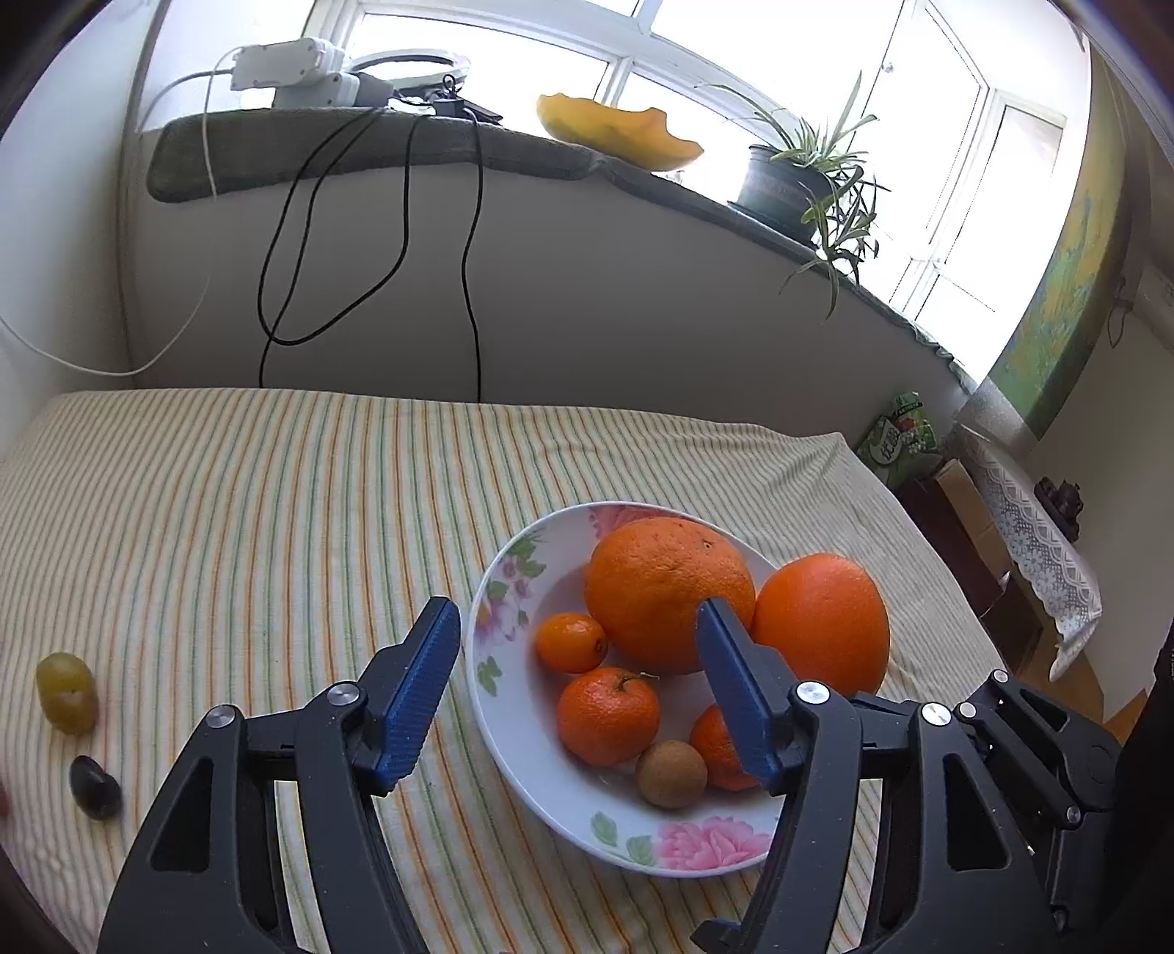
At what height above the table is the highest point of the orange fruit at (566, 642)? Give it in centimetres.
Roughly 3.5 cm
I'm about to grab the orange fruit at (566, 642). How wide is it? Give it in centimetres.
Roughly 2.8 cm
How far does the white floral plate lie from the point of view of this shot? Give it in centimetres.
Roughly 18.8 cm
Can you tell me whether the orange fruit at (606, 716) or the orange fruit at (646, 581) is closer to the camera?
The orange fruit at (606, 716)
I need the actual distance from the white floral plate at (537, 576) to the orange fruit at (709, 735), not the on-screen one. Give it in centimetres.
Roughly 9.7 cm
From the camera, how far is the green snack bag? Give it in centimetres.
Roughly 70.6 cm
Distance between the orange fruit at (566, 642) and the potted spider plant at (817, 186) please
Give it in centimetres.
Roughly 53.3 cm
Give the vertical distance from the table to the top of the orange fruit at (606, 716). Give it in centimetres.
Roughly 3.8 cm
